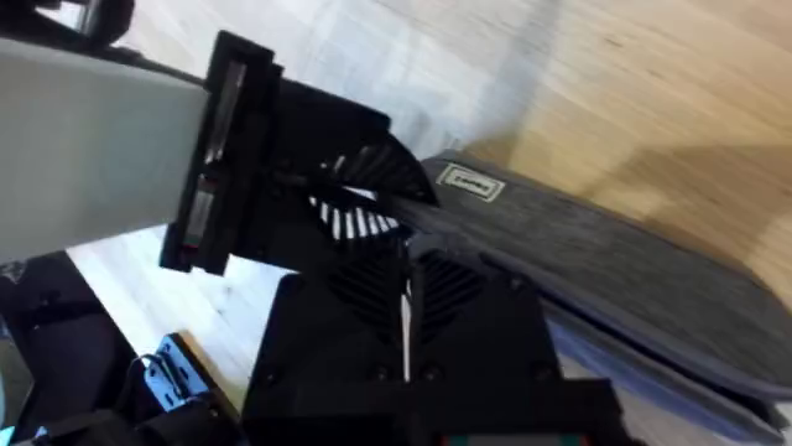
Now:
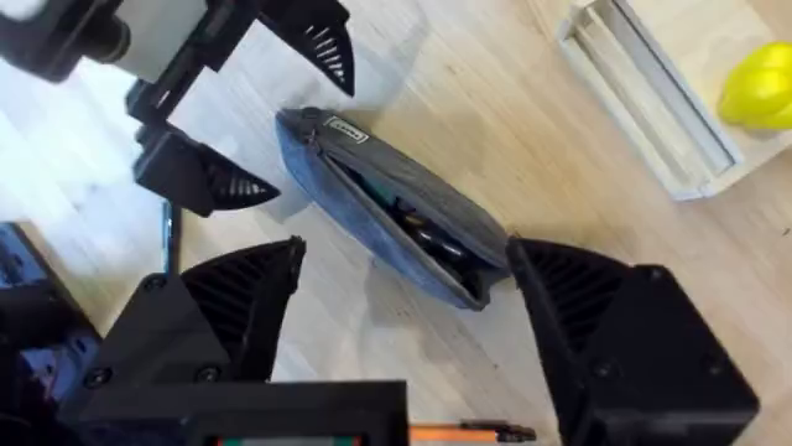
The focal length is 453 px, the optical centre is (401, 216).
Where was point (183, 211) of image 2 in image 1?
hidden
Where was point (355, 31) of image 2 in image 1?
[457, 34]
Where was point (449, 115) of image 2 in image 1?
[626, 113]
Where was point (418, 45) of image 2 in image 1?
[552, 22]
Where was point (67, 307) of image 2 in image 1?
[230, 422]
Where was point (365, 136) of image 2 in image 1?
[499, 186]
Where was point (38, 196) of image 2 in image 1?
[189, 306]
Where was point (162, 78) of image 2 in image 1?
[185, 217]
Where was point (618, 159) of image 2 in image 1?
out of view
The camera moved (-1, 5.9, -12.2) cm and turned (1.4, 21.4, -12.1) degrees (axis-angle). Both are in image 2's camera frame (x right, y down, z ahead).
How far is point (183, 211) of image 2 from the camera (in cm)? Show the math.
Match in image 1: hidden, so can't triangulate
Depth by eye ≈ 45.4 cm
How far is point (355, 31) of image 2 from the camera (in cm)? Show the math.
Match in image 1: (457, 34)
Lens distortion: small
With the camera's turn undone = (457, 34) rotated by (-1.4, -21.4, 12.1) degrees = (323, 43)
Shift in x = 323 - 355 = -32 px
Pixels from centre = 323 - 401 = -78 px
Depth = (focal length · move right - pixels from centre · move ahead) / shift = (453 · (-1) - (-78) · (-12.2)) / (-32) = (-453 - 951.6) / (-32) = -1404.6 / (-32) = 43.9 cm
